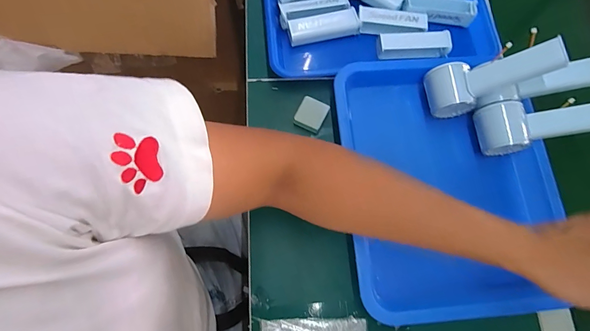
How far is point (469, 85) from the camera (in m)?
0.386
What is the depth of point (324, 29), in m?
0.467
